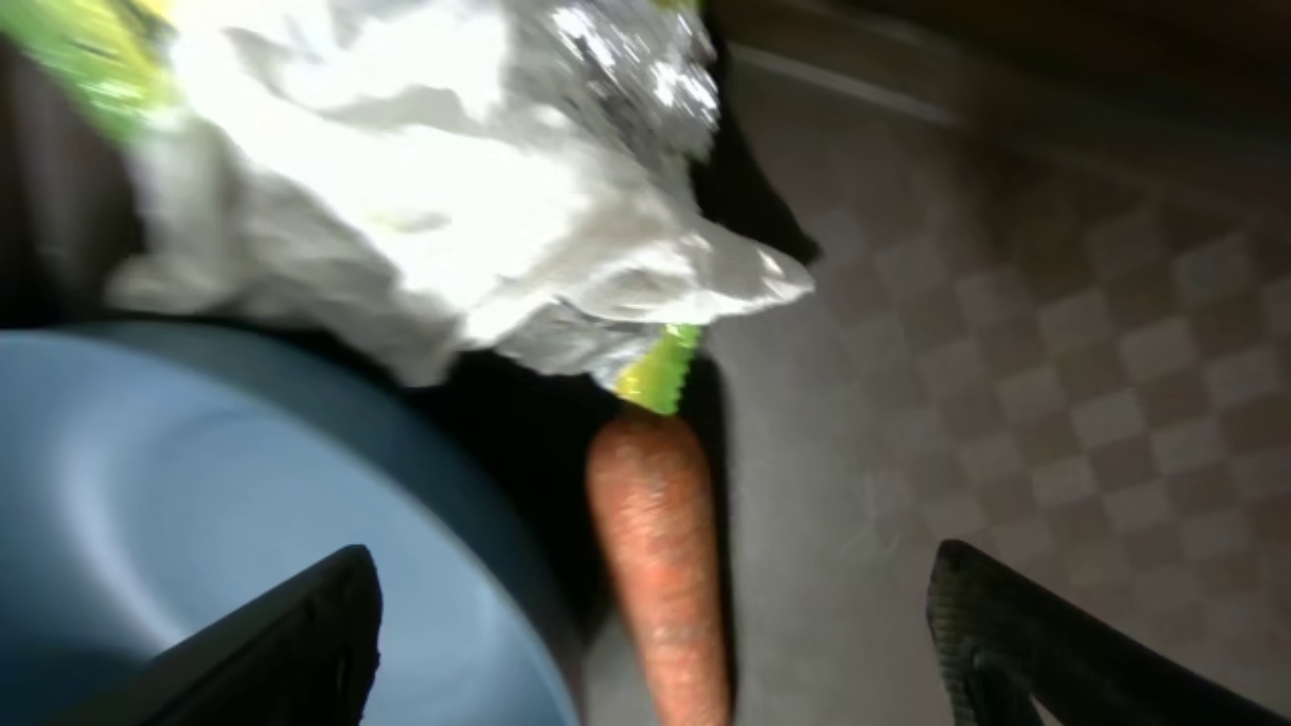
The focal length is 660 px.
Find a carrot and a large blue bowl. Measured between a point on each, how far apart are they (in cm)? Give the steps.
Carrot: pixel (648, 466), depth ≈ 13.9 cm
Large blue bowl: pixel (208, 460), depth ≈ 19.1 cm
Offset across the image ≈ 12.9 cm
Depth offset = 19.1 − 13.9 = 5.2 cm
Distance = √(offset across the image² + depth offset²) = √(12.9² + 5.2²) = 13.9 cm
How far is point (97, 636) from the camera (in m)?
0.22
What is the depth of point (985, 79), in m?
0.12
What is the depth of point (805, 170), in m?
0.13
